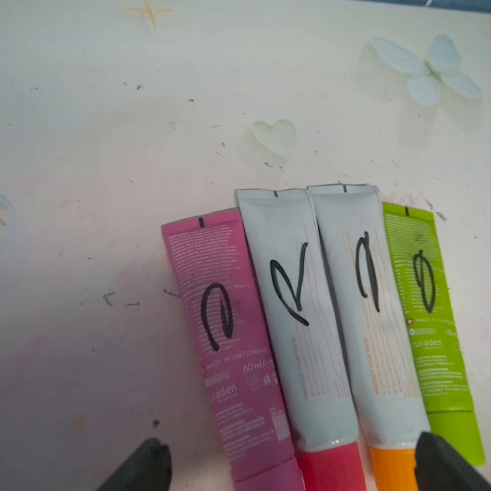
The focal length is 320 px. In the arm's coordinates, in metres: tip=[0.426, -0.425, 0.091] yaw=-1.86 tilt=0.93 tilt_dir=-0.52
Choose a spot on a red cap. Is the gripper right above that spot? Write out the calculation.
Red cap: at (332, 474)
Going straight down, the gripper lands at: (261, 432)
Gap right in the picture ≈ 0.032 m
Gap up in the picture ≈ -0.016 m
Picture right, in the arm's axes = (cos(yaw), sin(yaw)) = (cos(-1.86), sin(-1.86)) = (-0.285, -0.958)
Picture up, in the arm's axes = (-sin(yaw), cos(yaw)) = (0.958, -0.285)
Move = gap right * picture right + gap up * picture up = 0.032 * (-0.285, -0.958) + (-0.016) * (0.958, -0.285) = (-0.024, -0.026) m
Target = tip + move = (0.426, -0.425) + (-0.024, -0.026) = (0.402, -0.451) m
Length of the move = sqrt((-0.024)^2 + (-0.026)^2) = 0.035 m
Lined up (within 0.02 m)? 0.035 >= 0.02, so no
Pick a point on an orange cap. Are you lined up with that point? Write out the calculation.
Orange cap: at (395, 473)
Going straight down, the gripper lands at: (261, 432)
Gap right in the picture ≈ 0.062 m
Gap up in the picture ≈ -0.017 m
Picture right, in the arm's axes = (cos(yaw), sin(yaw)) = (cos(-1.86), sin(-1.86)) = (-0.285, -0.958)
Picture up, in the arm's axes = (-sin(yaw), cos(yaw)) = (0.958, -0.285)
Move = gap right * picture right + gap up * picture up = 0.062 * (-0.285, -0.958) + (-0.017) * (0.958, -0.285) = (-0.034, -0.055) m
Target = tip + move = (0.426, -0.425) + (-0.034, -0.055) = (0.392, -0.480) m
Length of the move = sqrt((-0.034)^2 + (-0.055)^2) = 0.065 m
Lined up (within 0.02 m)? 0.065 >= 0.02, so no
